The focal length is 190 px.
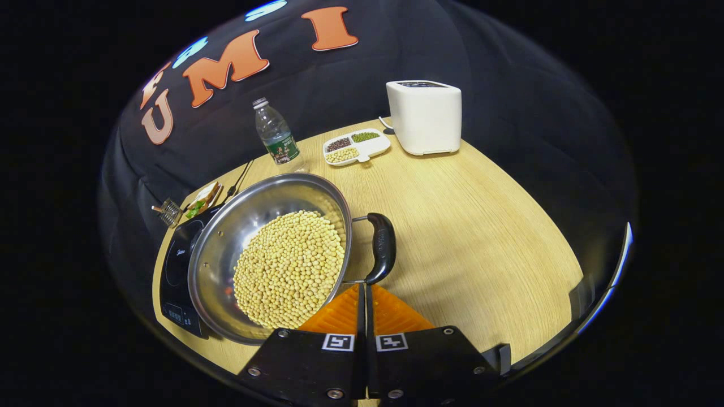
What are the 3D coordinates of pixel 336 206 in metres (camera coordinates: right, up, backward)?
(-0.032, 0.003, -0.216)

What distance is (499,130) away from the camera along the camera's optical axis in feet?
1.69

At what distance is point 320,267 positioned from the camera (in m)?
0.20

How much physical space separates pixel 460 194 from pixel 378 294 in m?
0.21

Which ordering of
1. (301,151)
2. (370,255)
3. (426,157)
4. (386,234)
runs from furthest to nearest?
(301,151), (426,157), (370,255), (386,234)

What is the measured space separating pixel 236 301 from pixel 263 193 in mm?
206

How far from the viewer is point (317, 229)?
24.8 cm

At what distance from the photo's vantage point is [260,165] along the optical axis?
529mm

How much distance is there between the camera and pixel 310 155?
47.9 cm

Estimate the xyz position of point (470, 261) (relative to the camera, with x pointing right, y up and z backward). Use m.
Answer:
(0.124, -0.070, -0.176)

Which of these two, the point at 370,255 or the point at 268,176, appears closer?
the point at 370,255

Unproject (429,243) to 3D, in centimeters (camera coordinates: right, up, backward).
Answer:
(8.1, -4.9, -20.9)

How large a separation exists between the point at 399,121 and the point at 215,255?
0.45 meters

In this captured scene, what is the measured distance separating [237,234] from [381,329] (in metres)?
0.29

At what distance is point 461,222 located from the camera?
217 millimetres

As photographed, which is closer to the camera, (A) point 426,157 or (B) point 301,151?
(A) point 426,157

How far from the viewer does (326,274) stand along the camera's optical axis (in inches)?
7.65

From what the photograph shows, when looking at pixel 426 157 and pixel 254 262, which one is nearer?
pixel 254 262

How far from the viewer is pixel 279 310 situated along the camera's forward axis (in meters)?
0.17

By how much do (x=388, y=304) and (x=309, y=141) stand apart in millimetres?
600

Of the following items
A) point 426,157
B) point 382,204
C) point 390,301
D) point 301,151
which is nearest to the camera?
point 390,301

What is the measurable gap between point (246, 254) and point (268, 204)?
0.344 ft

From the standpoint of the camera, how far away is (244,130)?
21.74 inches
